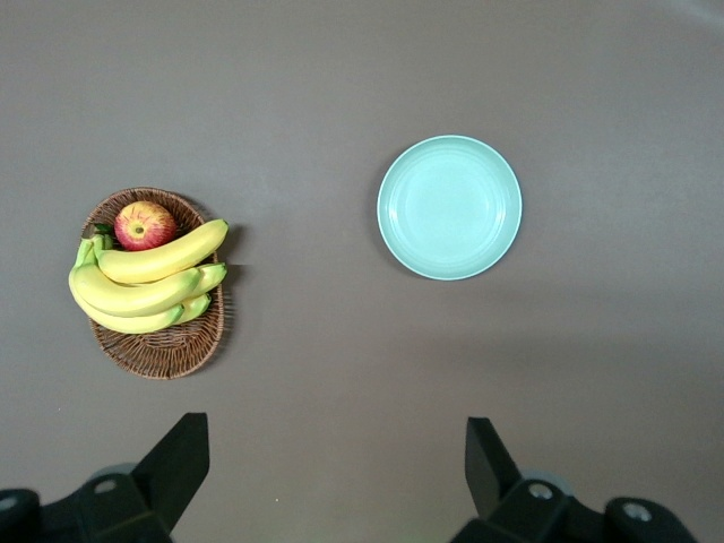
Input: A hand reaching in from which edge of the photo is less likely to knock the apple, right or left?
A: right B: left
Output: A
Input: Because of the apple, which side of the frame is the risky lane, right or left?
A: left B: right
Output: A
